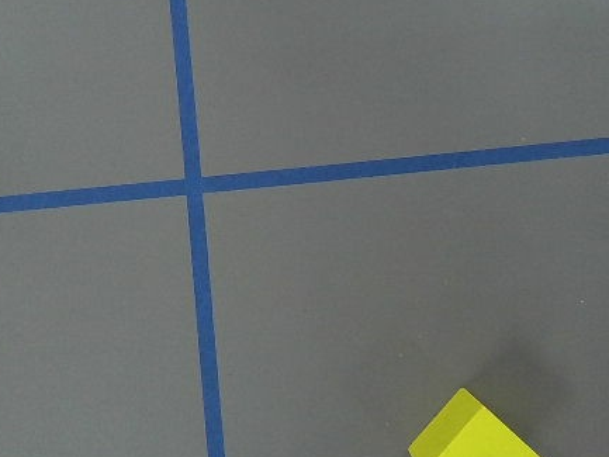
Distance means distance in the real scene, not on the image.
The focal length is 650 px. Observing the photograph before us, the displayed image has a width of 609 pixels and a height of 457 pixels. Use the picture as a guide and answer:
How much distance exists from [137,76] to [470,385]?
0.914 ft

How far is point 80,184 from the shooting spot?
15.85 inches

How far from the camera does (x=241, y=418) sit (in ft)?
1.307

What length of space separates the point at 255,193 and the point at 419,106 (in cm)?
11.5

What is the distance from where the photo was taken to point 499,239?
0.399 meters

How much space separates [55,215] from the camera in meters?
0.402

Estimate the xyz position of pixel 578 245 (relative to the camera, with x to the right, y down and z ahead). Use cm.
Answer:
(16.8, 1.0, 39.8)

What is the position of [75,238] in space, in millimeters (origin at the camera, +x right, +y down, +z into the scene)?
(-140, 6, 402)

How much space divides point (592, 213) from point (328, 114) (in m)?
0.174

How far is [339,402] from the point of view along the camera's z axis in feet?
1.305

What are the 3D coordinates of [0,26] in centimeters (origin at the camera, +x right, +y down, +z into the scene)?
(-19.0, -12.7, 40.5)

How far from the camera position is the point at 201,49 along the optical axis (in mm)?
403

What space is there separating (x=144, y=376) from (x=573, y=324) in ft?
0.858

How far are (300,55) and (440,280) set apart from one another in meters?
0.164

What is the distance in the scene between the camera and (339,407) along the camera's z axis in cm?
39.8

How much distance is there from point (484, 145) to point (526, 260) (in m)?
0.075

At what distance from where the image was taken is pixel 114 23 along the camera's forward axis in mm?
404

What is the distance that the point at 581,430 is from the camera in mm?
396
